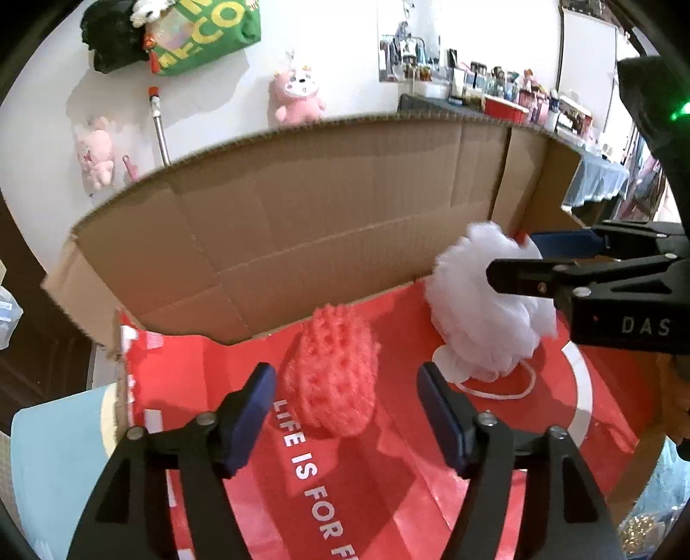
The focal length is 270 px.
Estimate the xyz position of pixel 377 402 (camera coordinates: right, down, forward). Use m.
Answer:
(0.020, 0.066, 0.158)

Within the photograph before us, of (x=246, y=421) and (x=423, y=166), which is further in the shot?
(x=423, y=166)

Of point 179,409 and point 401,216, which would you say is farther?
point 401,216

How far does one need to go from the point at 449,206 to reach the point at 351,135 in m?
0.094

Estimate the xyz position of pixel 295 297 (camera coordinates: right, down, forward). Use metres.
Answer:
(-0.035, -0.001, 0.181)

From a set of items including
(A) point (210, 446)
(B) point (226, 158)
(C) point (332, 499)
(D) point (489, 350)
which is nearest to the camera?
(A) point (210, 446)

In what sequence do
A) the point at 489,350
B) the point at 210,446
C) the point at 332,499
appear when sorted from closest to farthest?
the point at 210,446 → the point at 332,499 → the point at 489,350

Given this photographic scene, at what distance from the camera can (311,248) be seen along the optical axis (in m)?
0.155

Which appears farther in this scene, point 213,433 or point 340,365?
point 340,365

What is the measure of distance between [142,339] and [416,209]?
7.78 inches

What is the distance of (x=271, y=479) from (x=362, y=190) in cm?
17.7

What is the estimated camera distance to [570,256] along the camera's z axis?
0.411ft

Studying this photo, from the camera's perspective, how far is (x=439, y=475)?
0.124 meters

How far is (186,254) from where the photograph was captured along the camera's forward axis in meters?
0.121

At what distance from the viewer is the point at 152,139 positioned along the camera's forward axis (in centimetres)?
60.7

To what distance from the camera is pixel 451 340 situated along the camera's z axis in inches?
6.71

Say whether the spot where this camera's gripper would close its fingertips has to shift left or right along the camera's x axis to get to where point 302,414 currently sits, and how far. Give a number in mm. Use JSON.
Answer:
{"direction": "left", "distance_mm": 20}

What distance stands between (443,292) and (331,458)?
0.126 meters

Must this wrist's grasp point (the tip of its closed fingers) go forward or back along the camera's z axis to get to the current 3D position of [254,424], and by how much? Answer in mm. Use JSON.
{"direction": "back", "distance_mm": 45}

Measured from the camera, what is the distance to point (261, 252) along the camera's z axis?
0.466 feet

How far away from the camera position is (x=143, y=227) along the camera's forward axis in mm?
99

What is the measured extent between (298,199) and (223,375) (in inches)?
4.96

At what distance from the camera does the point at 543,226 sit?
19.9cm

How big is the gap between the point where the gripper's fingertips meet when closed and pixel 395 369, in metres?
0.055

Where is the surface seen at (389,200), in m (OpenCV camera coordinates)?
(0.026, -0.059, 0.149)

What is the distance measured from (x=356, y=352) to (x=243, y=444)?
2.74 inches

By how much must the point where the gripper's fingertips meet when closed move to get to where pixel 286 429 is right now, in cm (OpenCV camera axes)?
(-3.7, 4.7, 1.9)
